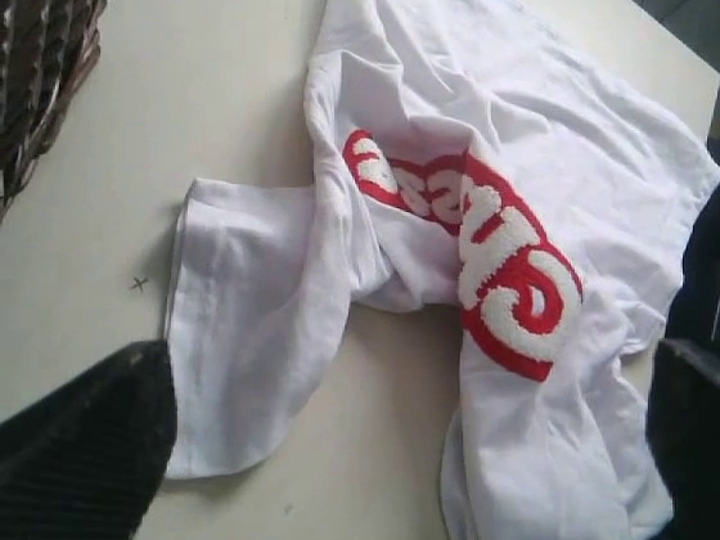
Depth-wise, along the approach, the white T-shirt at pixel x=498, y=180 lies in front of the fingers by 11.1 inches.
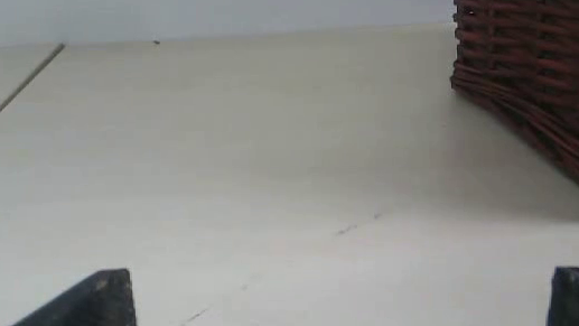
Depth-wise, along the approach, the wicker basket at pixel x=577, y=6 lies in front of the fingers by 11.6 inches.
